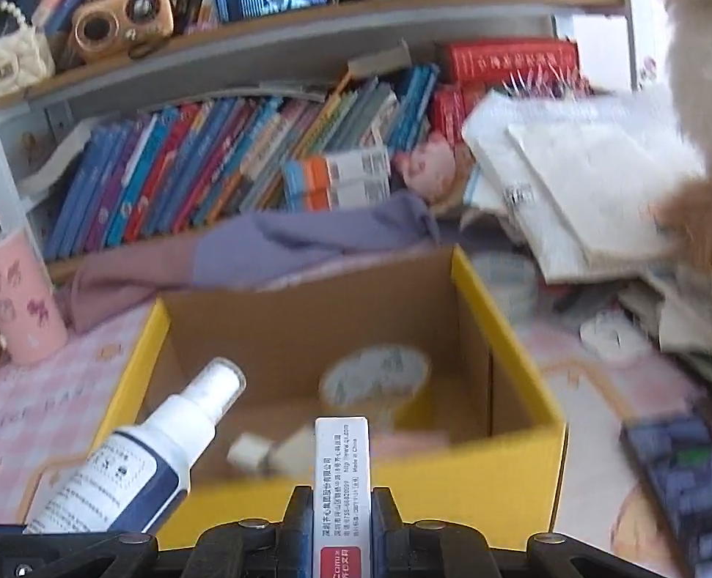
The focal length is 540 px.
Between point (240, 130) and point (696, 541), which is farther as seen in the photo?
point (240, 130)

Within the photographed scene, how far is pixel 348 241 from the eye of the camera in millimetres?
720

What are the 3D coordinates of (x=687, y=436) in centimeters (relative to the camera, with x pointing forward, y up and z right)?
(33.8, -9.9, 24.4)

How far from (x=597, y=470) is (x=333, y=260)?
45.1 centimetres

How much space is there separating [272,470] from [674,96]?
42.2 cm

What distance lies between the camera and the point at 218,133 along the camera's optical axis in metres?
0.761

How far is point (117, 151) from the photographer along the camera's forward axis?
0.752 metres

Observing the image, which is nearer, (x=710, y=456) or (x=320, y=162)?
(x=710, y=456)

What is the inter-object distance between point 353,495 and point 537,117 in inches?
25.19

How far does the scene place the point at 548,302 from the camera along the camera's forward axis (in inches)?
20.94

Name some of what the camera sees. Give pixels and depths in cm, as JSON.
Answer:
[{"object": "phone", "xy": [705, 506], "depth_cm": 28.0}, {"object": "red label", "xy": [341, 565], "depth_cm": 10.4}, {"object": "pink cup", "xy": [17, 301], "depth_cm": 56.2}]

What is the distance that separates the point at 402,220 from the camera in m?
0.731

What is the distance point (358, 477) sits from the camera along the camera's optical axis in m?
0.124

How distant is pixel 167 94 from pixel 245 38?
0.731 feet

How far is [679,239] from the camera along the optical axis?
1.564 ft

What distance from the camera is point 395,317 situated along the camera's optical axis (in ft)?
1.412

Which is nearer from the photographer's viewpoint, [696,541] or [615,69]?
[696,541]

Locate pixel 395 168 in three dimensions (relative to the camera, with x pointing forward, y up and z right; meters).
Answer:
(0.761, 0.170, 0.056)
